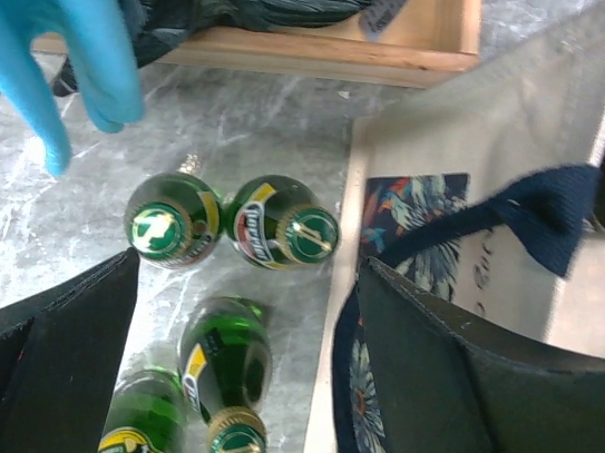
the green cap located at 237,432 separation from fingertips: 94 mm.
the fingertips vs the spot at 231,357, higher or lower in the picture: Higher.
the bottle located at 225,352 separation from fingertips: 135 mm.
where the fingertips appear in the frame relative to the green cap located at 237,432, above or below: Above.
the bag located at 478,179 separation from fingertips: 149 mm.
